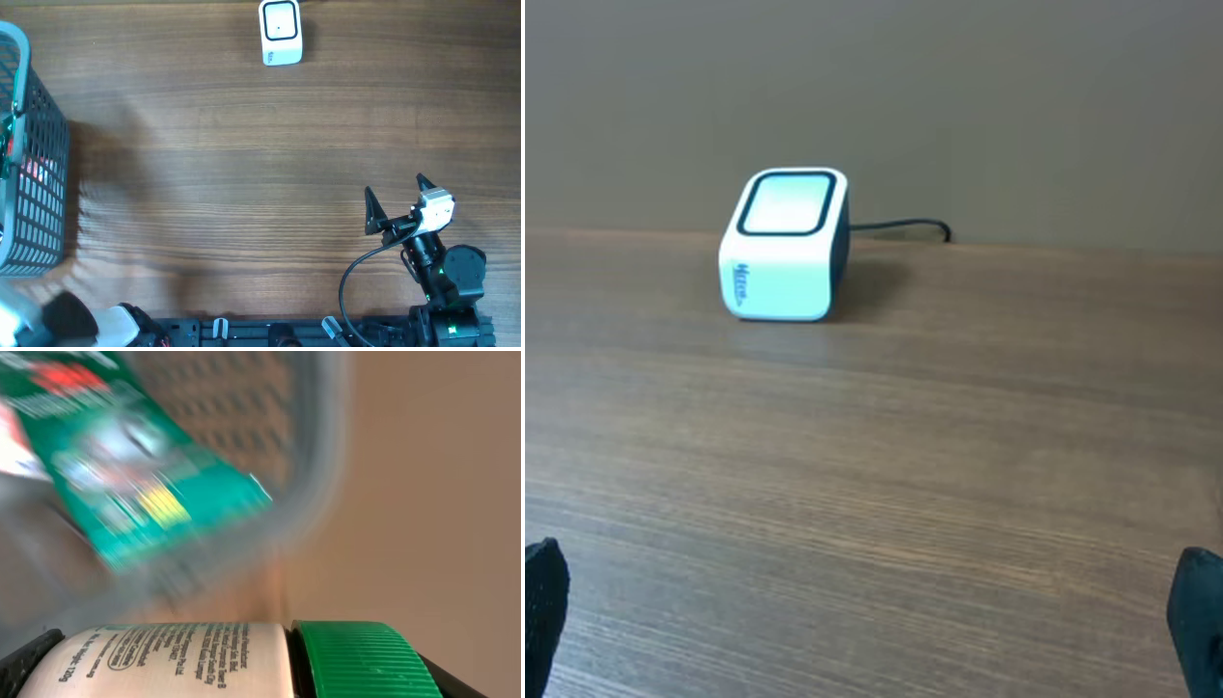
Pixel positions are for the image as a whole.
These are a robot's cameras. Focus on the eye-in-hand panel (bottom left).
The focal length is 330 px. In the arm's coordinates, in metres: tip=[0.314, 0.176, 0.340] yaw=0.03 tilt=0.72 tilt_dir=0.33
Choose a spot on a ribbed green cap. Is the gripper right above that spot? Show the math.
Ribbed green cap: pixel (372, 670)
Spot straight below the gripper: (18, 501)
Error right in the picture ~ 0.006 m
Error up in the picture ~ 0.014 m, ignoring height (the point only appears below the landing spot because of the viewpoint)
Picture right, in the arm's axes = (cos(yaw), sin(yaw)) = (cos(0.03), sin(0.03)) = (1.000, 0.030)
Picture up, in the arm's axes = (-sin(yaw), cos(yaw)) = (-0.030, 1.000)
Move = error right * picture right + error up * picture up = 0.006 * (1.000, 0.030) + 0.014 * (-0.030, 1.000) = (0.006, 0.014) m
Goal = tip + move = (0.314, 0.176) + (0.006, 0.014) = (0.320, 0.190) m
Distance to move = sqrt(0.006**2 + 0.014**2) = 0.015 m
Lined up (within 0.02 m)? 0.015 < 0.02, so yes
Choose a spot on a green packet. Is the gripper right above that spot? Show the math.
Green packet: pixel (126, 471)
Spot straight below the gripper: (18, 501)
Error right in the picture ~ 0.055 m
Error up in the picture ~ 0.036 m
Picture right, in the arm's axes = (cos(yaw), sin(yaw)) = (cos(0.03), sin(0.03)) = (1.000, 0.030)
Picture up, in the arm's axes = (-sin(yaw), cos(yaw)) = (-0.030, 1.000)
Move = error right * picture right + error up * picture up = 0.055 * (1.000, 0.030) + 0.036 * (-0.030, 1.000) = (0.054, 0.038) m
Goal = tip + move = (0.314, 0.176) + (0.054, 0.038) = (0.368, 0.214) m
Distance to move = sqrt(0.054**2 + 0.038**2) = 0.066 m
Lined up (within 0.02 m)? 0.066 >= 0.02, so no
